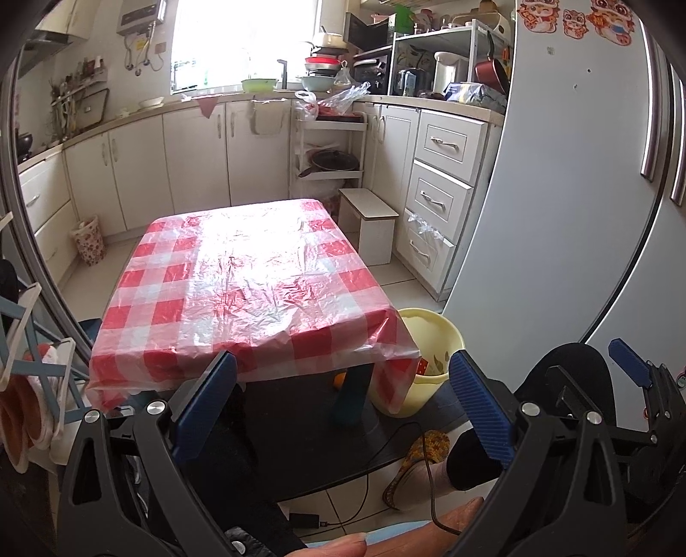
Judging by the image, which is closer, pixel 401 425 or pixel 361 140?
pixel 401 425

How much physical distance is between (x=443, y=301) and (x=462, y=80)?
1020mm

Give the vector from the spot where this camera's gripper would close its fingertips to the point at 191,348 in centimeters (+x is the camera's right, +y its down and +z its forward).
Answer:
(-20.2, 6.0, 17.6)

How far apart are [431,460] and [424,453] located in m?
0.025

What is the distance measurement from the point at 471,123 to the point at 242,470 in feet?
3.842

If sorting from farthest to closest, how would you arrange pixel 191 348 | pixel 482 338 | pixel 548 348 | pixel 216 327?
1. pixel 482 338
2. pixel 548 348
3. pixel 216 327
4. pixel 191 348

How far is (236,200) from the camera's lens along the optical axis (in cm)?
145.5

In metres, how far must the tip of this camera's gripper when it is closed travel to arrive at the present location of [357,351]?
0.236

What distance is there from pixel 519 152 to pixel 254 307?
603 millimetres

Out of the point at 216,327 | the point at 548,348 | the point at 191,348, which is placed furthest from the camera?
the point at 548,348

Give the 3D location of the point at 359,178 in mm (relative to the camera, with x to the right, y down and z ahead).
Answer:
(101, -565, 1423)

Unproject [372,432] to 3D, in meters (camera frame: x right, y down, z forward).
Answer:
(0.084, 0.417, 0.622)

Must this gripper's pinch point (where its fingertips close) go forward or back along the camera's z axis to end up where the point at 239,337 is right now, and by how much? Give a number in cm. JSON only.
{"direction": "forward", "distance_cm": 20.2}

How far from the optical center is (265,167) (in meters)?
1.392

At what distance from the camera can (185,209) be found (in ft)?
4.461

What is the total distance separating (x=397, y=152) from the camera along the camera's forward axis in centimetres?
106.7

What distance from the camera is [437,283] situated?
1.003 m

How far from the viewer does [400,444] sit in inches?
23.40

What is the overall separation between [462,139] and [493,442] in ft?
2.886

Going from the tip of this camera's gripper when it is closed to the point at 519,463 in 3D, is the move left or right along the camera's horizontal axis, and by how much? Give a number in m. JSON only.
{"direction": "right", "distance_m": 0.047}

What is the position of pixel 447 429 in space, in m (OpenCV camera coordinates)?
(0.307, 0.436, 0.627)

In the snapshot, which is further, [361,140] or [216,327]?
[361,140]

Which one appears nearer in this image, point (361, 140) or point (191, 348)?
point (191, 348)

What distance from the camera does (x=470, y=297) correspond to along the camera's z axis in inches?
25.81

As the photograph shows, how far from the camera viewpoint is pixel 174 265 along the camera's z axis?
0.455 metres

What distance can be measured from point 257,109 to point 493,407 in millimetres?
1426

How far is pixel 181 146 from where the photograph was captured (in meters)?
1.127
